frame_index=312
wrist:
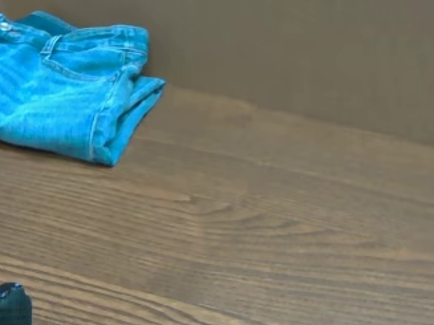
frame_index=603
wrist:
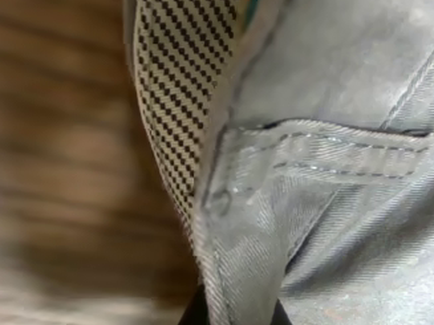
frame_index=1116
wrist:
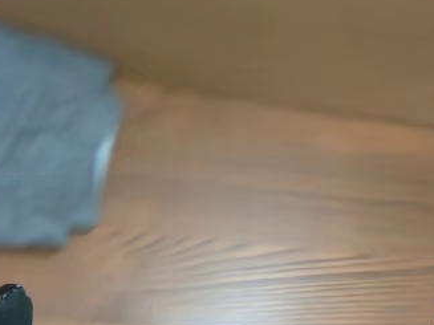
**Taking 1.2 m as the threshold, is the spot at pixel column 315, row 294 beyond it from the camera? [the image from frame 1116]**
No.

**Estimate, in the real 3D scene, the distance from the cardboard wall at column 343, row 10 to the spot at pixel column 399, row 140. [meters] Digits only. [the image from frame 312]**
0.197

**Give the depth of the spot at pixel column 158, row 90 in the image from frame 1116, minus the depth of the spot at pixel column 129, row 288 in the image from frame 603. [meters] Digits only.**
0.631

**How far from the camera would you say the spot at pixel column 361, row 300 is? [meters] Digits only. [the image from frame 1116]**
0.610

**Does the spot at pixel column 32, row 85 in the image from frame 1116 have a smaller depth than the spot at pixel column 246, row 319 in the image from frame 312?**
No.

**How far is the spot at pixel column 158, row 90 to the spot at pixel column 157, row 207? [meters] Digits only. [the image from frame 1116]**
0.211

